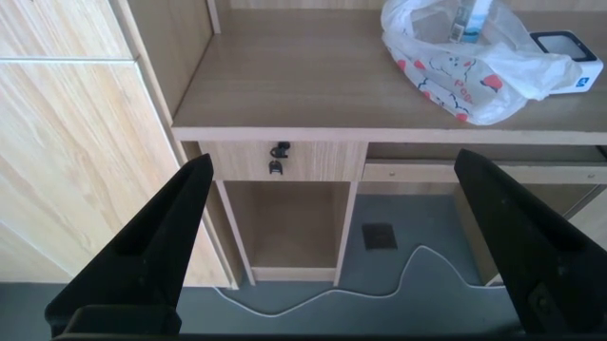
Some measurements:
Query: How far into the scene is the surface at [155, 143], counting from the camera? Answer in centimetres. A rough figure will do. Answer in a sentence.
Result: Measured from the camera, the surface at [155, 143] is 53 centimetres away.
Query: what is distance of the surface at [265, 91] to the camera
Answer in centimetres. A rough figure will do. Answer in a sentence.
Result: The surface at [265, 91] appears at a camera distance of 57 centimetres.
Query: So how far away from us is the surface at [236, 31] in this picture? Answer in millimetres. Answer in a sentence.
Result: The estimated depth of the surface at [236, 31] from the camera is 721 millimetres.
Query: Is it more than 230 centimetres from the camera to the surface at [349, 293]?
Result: Nope.
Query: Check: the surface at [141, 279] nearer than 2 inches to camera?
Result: Nope.
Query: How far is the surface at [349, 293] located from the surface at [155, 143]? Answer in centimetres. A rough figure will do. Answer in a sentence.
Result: The distance separating the surface at [349, 293] and the surface at [155, 143] is roughly 78 centimetres.
